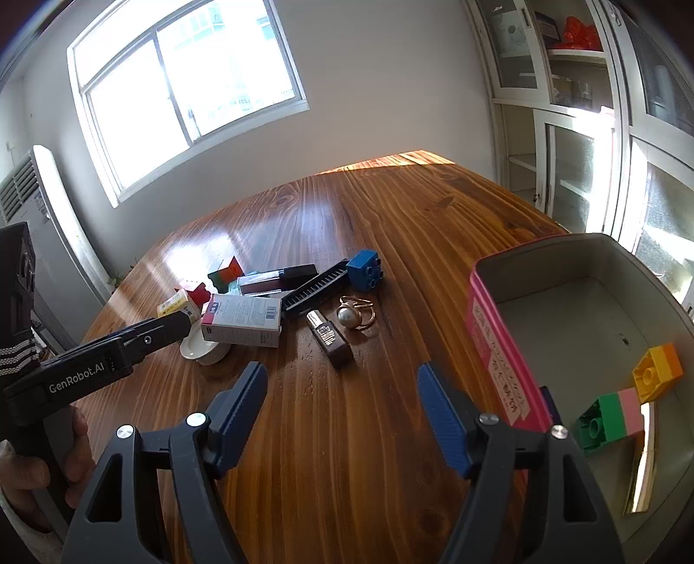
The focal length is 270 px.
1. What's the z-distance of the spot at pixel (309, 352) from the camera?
About 23.5 cm
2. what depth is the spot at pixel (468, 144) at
About 115.7 cm
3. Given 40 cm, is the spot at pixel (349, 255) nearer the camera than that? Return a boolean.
True
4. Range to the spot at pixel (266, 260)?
About 39.3 cm
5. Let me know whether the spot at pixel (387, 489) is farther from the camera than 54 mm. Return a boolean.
True
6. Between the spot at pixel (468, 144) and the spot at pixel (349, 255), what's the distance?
About 131.1 cm
